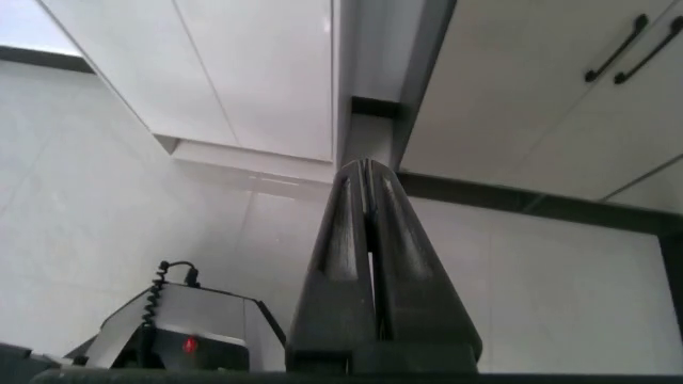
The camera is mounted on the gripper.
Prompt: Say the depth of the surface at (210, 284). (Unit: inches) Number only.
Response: 40.3

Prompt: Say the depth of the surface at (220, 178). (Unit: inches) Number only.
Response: 43.0

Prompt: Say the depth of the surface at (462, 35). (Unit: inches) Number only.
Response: 24.8

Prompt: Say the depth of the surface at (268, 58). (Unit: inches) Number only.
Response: 30.6

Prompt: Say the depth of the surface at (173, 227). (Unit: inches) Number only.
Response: 41.4

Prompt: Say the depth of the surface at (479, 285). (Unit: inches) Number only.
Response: 41.5

